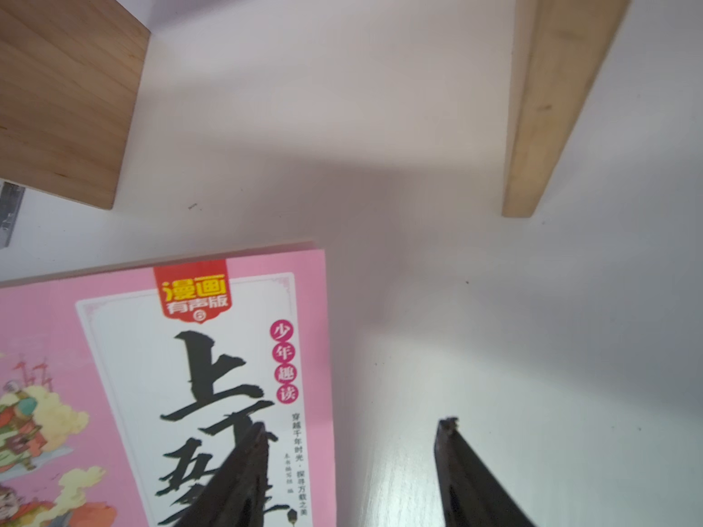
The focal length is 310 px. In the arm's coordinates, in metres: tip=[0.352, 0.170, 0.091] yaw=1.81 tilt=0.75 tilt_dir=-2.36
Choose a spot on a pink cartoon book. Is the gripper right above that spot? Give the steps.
Pink cartoon book: pixel (97, 384)
Where the gripper would land: (414, 388)
Offset right in the picture ≈ -0.099 m
Offset up in the picture ≈ 0.010 m
Picture right, in the arm's axes = (cos(yaw), sin(yaw)) = (cos(1.81), sin(1.81)) = (-0.237, 0.972)
Picture up, in the arm's axes = (-sin(yaw), cos(yaw)) = (-0.972, -0.237)
Move = offset right × picture right + offset up × picture up = -0.099 × (-0.237, 0.972) + 0.010 × (-0.972, -0.237) = (0.014, -0.099) m
Target = tip + move = (0.352, 0.170) + (0.014, -0.099) = (0.366, 0.071) m
Distance to move = √(0.014² + (-0.099)²) = 0.100 m
Lined up (within 0.02 m)? 0.100 ≥ 0.02, so no
